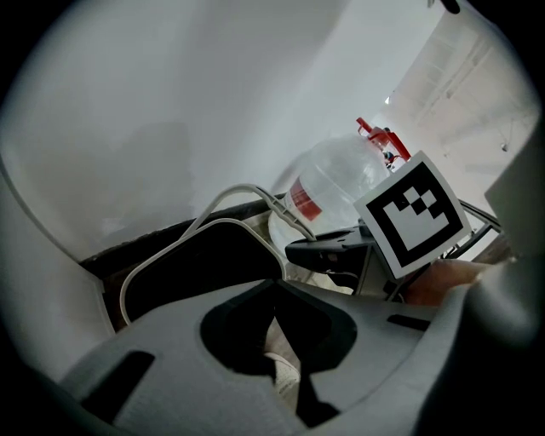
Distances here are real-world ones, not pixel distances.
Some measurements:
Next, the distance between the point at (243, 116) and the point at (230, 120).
0.028 m
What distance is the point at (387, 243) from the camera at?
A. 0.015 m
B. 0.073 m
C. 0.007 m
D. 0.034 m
B
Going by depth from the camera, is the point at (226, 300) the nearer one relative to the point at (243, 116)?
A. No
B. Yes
B
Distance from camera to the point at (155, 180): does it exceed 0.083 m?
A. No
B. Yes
B
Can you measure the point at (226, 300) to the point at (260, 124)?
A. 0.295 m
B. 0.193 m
A
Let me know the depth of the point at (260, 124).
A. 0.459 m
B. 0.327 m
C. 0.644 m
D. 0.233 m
D
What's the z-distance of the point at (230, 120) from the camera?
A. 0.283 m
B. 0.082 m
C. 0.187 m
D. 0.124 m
C
